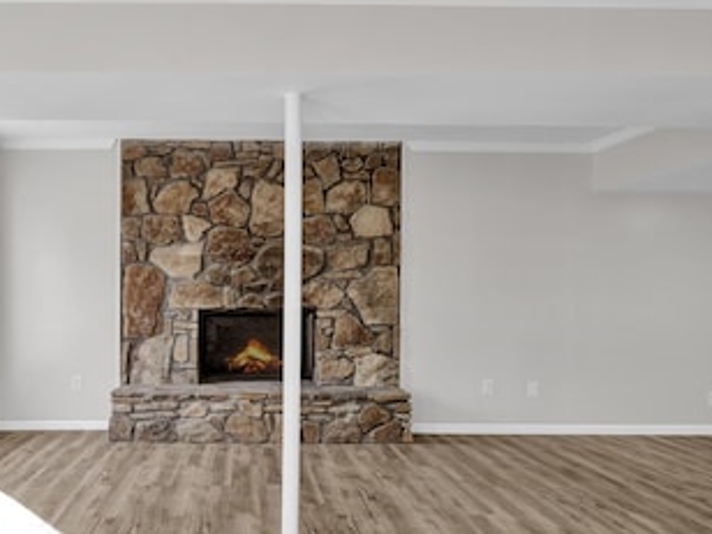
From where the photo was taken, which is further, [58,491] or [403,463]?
[403,463]

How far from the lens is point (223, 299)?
6.62 meters

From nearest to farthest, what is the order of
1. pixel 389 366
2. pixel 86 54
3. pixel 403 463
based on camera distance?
pixel 86 54
pixel 403 463
pixel 389 366

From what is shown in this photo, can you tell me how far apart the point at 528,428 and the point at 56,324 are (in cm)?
434

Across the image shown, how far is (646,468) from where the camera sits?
18.6 ft

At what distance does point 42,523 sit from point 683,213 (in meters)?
6.05

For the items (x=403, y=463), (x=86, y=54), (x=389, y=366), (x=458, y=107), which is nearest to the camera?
(x=86, y=54)

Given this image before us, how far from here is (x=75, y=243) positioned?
21.4ft

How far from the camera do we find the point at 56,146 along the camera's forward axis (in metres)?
6.48

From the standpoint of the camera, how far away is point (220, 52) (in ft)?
11.2

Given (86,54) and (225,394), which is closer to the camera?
(86,54)

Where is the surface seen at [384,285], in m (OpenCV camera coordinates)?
(0.23, 0.18, 6.84)

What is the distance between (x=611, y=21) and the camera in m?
3.69

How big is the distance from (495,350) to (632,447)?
134 cm

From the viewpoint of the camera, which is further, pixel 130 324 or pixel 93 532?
pixel 130 324

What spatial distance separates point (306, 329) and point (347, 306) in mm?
437

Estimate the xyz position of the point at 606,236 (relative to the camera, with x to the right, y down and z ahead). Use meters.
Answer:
(2.20, -0.25, 7.19)

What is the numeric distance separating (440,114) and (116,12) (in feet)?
6.15

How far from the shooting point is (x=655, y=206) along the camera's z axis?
727cm

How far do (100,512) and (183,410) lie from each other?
2.04 m

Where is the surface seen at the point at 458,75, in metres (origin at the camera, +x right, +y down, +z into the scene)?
(0.45, -0.87, 3.63)

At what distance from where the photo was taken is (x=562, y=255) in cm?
713

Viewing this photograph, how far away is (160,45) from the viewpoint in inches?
133
